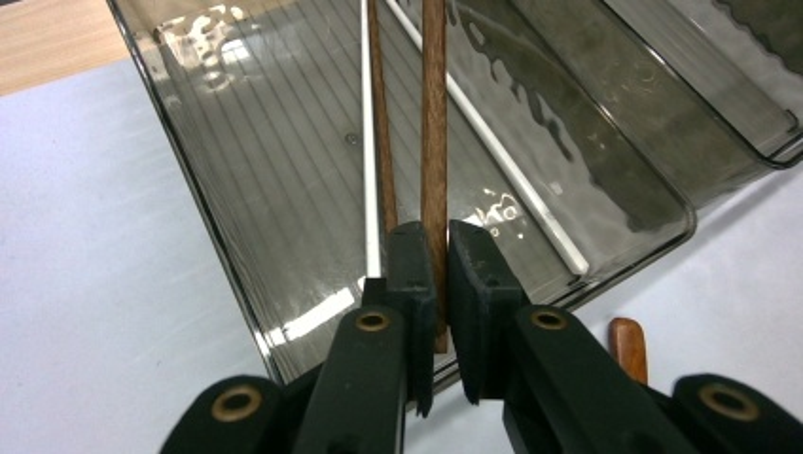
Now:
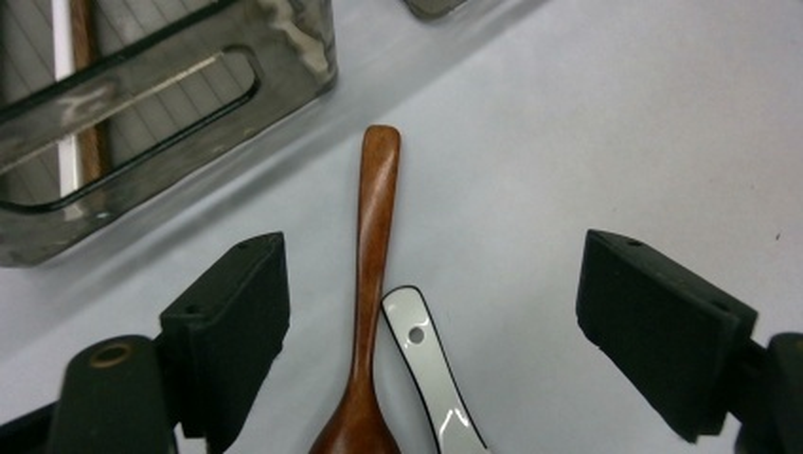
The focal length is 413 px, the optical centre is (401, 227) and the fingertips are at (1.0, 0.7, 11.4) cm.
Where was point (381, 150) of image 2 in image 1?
[632, 341]
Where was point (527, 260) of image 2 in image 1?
out of view
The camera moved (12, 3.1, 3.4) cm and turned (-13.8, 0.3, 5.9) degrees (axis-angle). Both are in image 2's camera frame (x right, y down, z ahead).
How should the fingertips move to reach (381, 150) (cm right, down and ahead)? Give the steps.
Match in image 1: (632, 341)
Lens distortion: small
With the camera's turn undone = (632, 341) rotated by (13.8, -0.3, -5.9) degrees = (628, 216)
Parallax in x = 628 - 381 = 247 px
Pixels from centre = 628 - 401 = 227 px
Depth = (focal length * move right - pixels from centre * move ahead) / parallax = (413 * 12 - 227 * 3.4) / 247 = (4956 - 771.8) / 247 = 4184.2 / 247 = 16.9 cm
Right of the camera = (x - centre x) * depth / focal length = (381 - 401) * 16.9 / 413 = -0.8 cm
Down from the camera = (y - centre y) * depth / focal length = (150 - 227) * 16.9 / 413 = -3.2 cm
Offset = (right, down, depth) - fingertips = (-0.8, -3.2, 16.9) - (1.0, 0.7, 11.4) = (-1.8, -3.9, 5.5) cm
Would closing now pinch that exact spot? no
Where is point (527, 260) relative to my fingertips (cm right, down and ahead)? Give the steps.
Match in image 1: out of view, so can't triangulate
Estimated depth ≈ 17.9 cm
Right of the camera = (x - centre x) * depth / focal length = (527 - 401) * 17.9 / 413 = 5.5 cm
Down from the camera = (y - centre y) * depth / focal length = (260 - 227) * 17.9 / 413 = 1.4 cm
Offset = (right, down, depth) - fingertips = (5.5, 1.4, 17.9) - (1.0, 0.7, 11.4) = (4.5, 0.7, 6.5) cm
Would closing now pinch that exact spot? no
